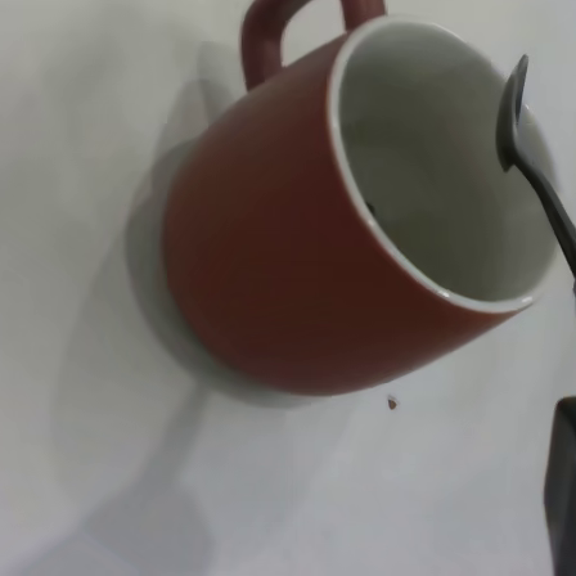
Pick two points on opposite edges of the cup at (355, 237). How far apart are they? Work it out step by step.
Actual span ≈ 11.0 cm
Edges: (289, 389), (445, 31)
Apparent span = sqrt((445 - 289)^2 + (389 - 31)^2) = 391 px
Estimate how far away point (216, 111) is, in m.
0.275
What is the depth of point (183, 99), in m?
0.267
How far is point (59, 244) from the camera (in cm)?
22.5
